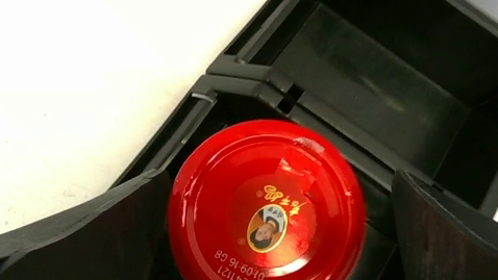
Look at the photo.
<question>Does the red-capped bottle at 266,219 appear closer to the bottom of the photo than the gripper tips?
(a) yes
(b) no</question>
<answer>a</answer>
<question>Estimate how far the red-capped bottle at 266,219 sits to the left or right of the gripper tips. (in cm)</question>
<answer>left 0.3 centimeters</answer>
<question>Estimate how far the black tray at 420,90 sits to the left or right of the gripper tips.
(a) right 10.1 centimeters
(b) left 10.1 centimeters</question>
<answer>a</answer>
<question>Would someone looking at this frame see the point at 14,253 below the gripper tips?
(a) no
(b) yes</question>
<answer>b</answer>
